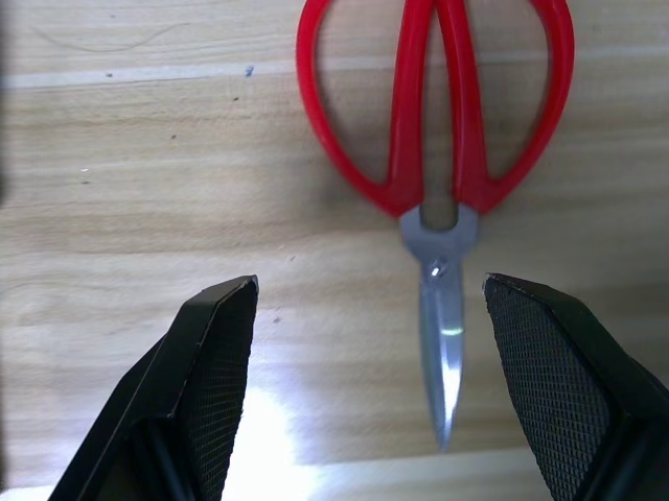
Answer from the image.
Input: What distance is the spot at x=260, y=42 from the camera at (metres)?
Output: 0.145
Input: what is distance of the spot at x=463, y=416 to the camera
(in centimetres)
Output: 14.9
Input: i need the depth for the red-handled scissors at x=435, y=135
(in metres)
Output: 0.147
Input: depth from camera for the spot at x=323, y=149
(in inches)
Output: 5.7
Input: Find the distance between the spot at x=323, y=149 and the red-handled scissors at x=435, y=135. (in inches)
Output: 1.6
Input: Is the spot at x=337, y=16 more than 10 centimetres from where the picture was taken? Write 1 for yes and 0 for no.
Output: 1
